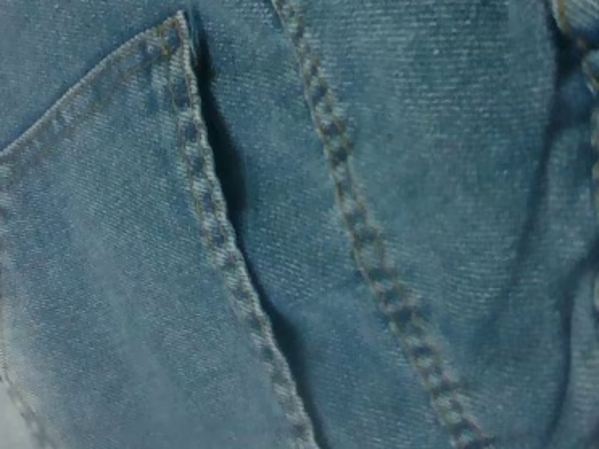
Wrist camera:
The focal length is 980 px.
**Estimate how far from the lens pixel 409,325 is. I need it in cm. Leave out the unit.**
16.8

**What distance separates pixel 598,362 from the camera (cm)? Leave out the unit.**
13.8

**What depth would a depth sensor at the camera report for pixel 424,311 (cm)? Leave out the unit.**
16.3

